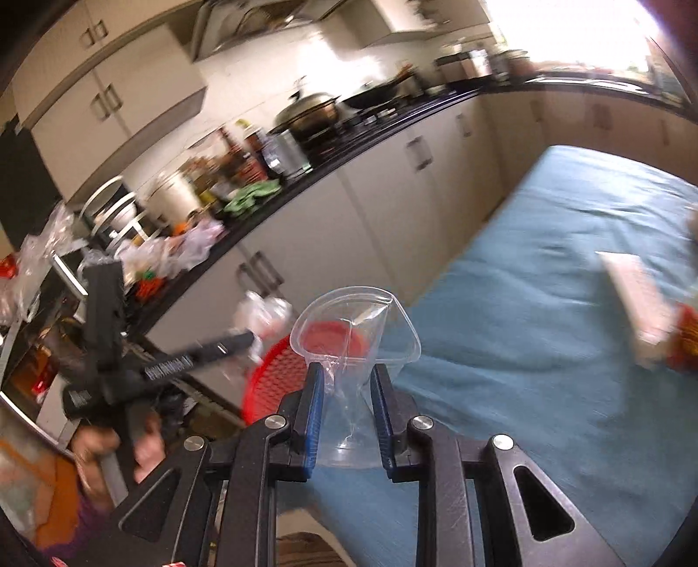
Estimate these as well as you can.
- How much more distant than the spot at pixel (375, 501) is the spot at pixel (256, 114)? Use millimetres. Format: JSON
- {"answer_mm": 862}
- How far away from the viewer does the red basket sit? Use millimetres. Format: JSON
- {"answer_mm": 437}
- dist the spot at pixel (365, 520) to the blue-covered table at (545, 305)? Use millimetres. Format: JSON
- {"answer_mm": 221}
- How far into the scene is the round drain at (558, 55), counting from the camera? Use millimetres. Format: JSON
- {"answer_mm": null}
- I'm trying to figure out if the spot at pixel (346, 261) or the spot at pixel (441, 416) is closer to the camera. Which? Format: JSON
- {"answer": "spot at pixel (441, 416)"}
